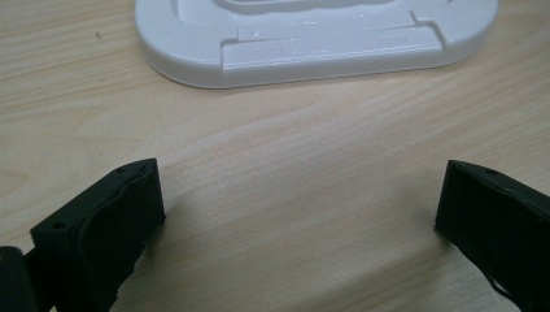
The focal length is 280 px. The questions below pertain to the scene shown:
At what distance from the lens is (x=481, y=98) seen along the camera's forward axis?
0.392 feet

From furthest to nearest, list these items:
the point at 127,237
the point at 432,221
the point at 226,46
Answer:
the point at 226,46, the point at 432,221, the point at 127,237

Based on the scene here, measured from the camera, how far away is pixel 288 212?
0.098 metres

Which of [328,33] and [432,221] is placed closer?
[432,221]

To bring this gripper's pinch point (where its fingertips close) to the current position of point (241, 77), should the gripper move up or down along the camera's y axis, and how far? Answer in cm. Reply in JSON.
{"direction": "up", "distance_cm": 3.9}

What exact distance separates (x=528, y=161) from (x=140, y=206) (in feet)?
0.451

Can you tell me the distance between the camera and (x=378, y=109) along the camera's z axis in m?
0.116

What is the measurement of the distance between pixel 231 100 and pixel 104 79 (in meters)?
0.059

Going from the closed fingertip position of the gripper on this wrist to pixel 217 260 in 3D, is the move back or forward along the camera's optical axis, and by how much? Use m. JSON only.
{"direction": "back", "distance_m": 0.022}

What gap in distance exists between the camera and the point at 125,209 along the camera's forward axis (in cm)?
6.9

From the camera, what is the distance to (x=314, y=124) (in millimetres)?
113

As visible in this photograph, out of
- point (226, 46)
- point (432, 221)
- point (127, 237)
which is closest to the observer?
point (127, 237)

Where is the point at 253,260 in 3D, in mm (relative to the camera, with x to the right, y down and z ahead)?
(-6, 34, 91)

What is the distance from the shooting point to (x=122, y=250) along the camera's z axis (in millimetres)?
68

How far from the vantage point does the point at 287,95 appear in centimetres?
11.9

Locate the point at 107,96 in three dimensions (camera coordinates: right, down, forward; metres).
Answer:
(-0.071, -0.025, 0.120)

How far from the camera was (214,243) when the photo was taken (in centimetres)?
9.3

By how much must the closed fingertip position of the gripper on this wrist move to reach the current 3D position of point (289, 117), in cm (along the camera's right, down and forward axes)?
(-0.4, -2.2, 0.2)

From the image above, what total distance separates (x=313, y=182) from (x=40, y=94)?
0.122 meters

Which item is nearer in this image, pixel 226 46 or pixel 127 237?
pixel 127 237

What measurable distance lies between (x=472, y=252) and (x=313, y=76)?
8.4cm

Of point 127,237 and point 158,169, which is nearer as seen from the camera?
point 127,237

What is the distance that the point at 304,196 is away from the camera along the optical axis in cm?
10.0

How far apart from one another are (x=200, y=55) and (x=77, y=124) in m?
0.058

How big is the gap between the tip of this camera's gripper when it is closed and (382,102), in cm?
4.6

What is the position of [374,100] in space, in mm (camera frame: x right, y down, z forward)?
(42, -23, 118)
